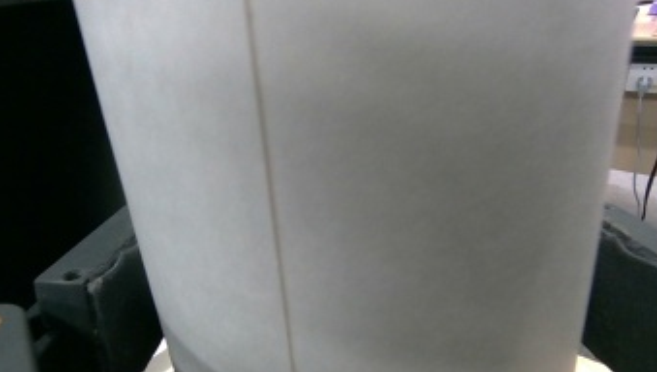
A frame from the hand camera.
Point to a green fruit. I can't see the green fruit here.
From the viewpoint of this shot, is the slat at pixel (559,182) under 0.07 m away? I can't find the slat in this picture.
Do you have the top cup in sight? Yes.
